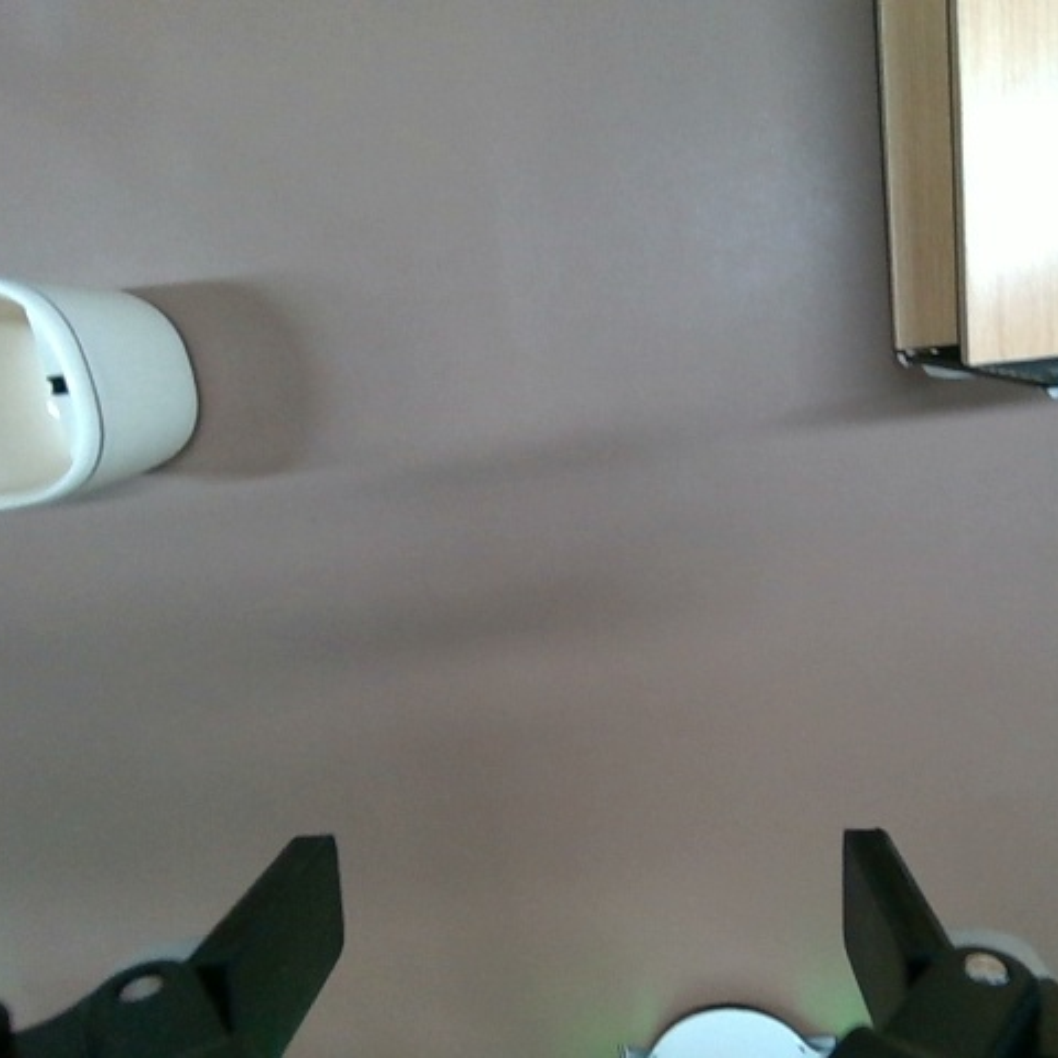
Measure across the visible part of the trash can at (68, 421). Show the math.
Real size ≈ 12.1 cm
Edge pixels: (68, 287), (68, 494)
Apparent size = 494 − 287 = 207 px
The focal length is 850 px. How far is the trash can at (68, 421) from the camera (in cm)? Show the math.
Distance from the camera = focal length × real size / apparent size = 850 × 12.1 / 207 = 49.7 cm
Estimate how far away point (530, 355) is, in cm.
59.1
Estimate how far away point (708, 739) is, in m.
0.660
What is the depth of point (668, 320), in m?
0.582
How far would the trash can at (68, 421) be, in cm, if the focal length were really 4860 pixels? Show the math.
Distance from the camera = focal length × real size / apparent size = 4860 × 12.1 / 207 = 284.1 cm
